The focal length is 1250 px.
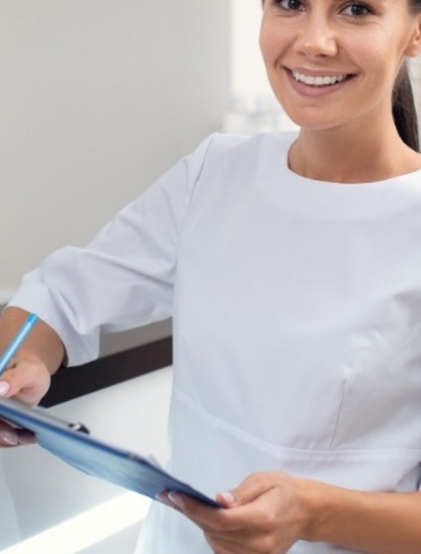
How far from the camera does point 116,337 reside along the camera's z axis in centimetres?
196

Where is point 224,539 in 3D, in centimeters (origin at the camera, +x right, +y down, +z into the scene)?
(1, 22, 107)

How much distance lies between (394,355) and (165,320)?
997 millimetres

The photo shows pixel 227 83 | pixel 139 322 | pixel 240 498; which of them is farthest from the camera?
pixel 227 83

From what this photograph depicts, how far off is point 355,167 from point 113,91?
1836 mm

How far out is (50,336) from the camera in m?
1.45

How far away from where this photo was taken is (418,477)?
1.25 m

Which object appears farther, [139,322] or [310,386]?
[139,322]

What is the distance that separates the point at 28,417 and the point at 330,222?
392mm

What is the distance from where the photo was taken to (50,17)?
10.3 ft

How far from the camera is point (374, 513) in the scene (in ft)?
3.80

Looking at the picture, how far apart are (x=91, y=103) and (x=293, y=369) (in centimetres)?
198

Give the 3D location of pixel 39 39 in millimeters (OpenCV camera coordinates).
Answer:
(-438, -607, 3174)

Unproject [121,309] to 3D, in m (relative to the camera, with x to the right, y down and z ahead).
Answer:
(-0.10, 0.04, 1.48)

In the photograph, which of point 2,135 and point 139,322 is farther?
point 2,135

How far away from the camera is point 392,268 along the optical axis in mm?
1212

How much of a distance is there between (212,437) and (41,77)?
2059 millimetres

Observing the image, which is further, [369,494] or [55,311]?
[55,311]

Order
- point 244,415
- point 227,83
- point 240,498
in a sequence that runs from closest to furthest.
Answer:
point 240,498 < point 244,415 < point 227,83

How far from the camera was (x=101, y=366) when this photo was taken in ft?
5.78

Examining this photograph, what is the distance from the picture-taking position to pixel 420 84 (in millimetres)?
3671

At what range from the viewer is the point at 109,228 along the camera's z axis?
4.87 feet

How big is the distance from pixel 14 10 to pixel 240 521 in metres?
2.41
